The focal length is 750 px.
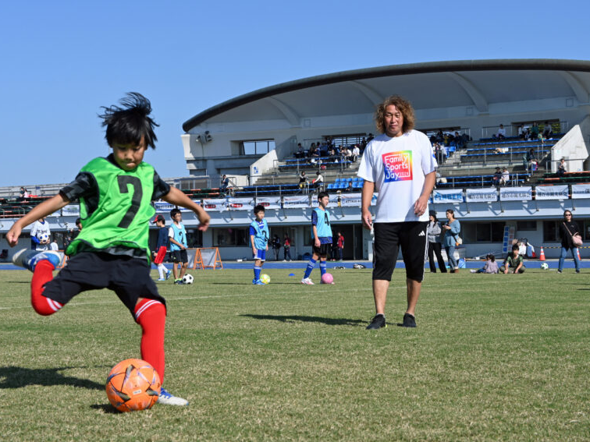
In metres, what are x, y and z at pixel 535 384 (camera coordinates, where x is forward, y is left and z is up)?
(4.61, -1.48, -1.01)

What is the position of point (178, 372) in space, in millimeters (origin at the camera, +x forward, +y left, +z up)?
(5133, 805, -1045)

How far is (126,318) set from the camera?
8792 millimetres

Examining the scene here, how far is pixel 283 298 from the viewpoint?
1265 centimetres

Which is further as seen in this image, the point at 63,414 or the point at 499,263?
the point at 499,263

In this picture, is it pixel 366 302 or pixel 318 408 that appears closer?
pixel 318 408

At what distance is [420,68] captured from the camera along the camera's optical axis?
52.5m

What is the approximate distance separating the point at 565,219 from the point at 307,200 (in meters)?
23.3

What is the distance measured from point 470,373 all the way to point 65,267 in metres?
2.70

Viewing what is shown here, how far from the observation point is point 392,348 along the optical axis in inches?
240

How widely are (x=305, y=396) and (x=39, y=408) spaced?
148 centimetres

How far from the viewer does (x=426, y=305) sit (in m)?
10.4

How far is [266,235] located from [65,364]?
14.2 m

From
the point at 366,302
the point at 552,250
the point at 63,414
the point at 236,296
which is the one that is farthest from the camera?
the point at 552,250

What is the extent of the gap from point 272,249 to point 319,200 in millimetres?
33678

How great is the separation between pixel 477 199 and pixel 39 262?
3815 centimetres

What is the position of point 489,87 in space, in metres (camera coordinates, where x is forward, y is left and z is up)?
(52.21, -13.58, 9.31)

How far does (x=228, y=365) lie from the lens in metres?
5.40

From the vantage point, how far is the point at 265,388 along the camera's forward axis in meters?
4.54

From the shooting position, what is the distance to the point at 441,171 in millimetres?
46545

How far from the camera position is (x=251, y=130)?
201 ft

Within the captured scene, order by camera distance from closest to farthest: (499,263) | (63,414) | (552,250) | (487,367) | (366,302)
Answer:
(63,414)
(487,367)
(366,302)
(499,263)
(552,250)

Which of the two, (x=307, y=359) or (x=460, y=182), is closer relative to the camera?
(x=307, y=359)
